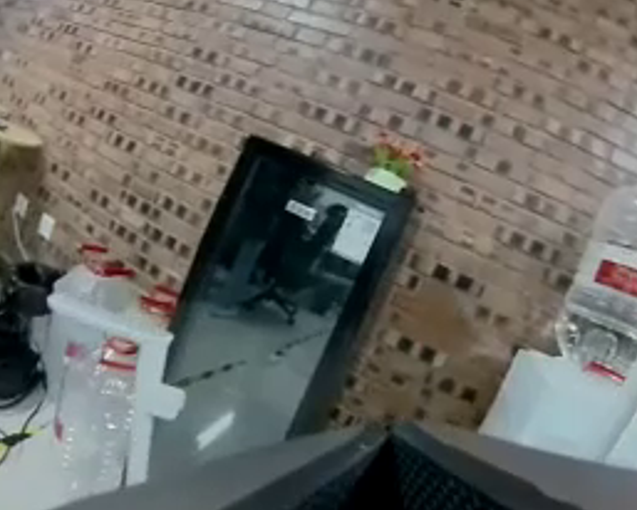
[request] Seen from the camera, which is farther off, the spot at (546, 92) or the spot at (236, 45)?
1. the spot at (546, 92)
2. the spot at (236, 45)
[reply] 2. the spot at (236, 45)
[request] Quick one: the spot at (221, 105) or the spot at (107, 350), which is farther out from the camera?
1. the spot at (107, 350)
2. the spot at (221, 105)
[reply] 2. the spot at (221, 105)
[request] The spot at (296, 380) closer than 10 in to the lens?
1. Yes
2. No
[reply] 2. No
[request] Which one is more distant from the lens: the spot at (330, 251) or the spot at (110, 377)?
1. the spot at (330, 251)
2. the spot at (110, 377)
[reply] 2. the spot at (110, 377)
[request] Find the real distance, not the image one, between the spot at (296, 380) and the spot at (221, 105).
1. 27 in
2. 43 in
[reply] 2. 43 in
